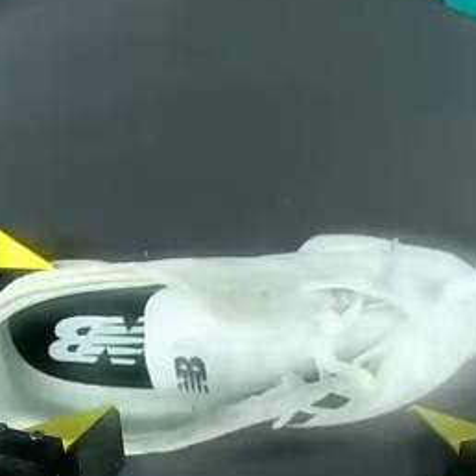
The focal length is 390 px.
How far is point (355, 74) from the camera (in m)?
0.256
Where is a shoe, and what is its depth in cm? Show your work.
Position in the image: (327, 333)
Edges: (200, 260), (217, 436)
Size in pixels = √((217 - 200)² + (436 - 260)²) = 177 px
Real size ≈ 7.0 cm
Depth = focal length × real size / size in pixels = 390 × 7.0 / 177 = 15.4 cm
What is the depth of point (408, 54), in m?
0.267
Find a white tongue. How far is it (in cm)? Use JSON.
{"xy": [209, 351], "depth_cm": 14.3}
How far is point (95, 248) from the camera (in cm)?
21.9
